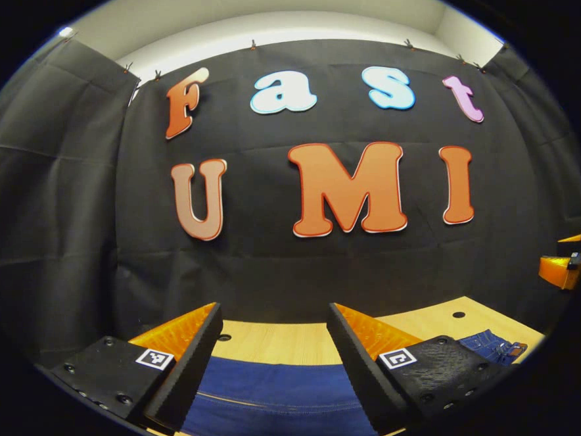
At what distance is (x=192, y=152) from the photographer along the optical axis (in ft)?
2.308

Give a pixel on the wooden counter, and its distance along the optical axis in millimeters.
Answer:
(275,342), 604 millimeters

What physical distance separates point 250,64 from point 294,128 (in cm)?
41.3

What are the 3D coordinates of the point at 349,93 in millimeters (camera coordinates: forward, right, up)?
(585, 214, 486)

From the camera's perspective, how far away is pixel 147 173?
70.9 centimetres

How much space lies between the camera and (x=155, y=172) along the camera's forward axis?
72.4 cm

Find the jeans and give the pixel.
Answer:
(275, 398)

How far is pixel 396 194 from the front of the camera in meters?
0.608

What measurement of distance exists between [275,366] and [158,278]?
63.6 cm

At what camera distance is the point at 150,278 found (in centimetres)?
73.6

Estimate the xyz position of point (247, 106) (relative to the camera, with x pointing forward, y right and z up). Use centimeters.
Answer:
(63.8, -14.6, 44.8)

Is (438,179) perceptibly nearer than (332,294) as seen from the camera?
Yes

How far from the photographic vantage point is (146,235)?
2.363 feet

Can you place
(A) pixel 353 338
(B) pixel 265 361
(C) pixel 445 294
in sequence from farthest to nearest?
1. (C) pixel 445 294
2. (B) pixel 265 361
3. (A) pixel 353 338

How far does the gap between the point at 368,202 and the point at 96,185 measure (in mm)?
998

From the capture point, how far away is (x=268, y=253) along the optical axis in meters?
0.701

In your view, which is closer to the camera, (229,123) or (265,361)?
(265,361)

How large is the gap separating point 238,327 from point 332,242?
0.529 metres

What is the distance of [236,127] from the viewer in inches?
25.81
